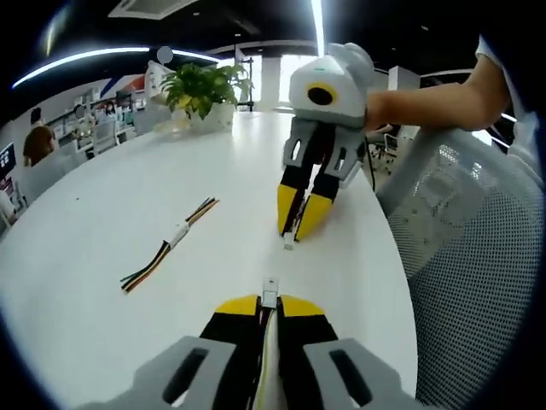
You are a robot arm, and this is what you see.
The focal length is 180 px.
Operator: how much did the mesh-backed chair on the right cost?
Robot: can't tell from a photo
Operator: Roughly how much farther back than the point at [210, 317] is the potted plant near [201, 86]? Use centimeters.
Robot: About 41.3 cm
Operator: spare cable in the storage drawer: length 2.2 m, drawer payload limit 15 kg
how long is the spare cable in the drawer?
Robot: The spare cable is 2.2 m long.
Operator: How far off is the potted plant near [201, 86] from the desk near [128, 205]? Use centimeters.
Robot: About 55.3 cm
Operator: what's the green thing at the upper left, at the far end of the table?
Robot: It's a leafy potted plant.
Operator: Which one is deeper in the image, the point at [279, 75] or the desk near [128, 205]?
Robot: The point at [279, 75]
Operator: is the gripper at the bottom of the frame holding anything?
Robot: Yes, it's holding a small white connector with wires attached between its yellow-tipped fingers.
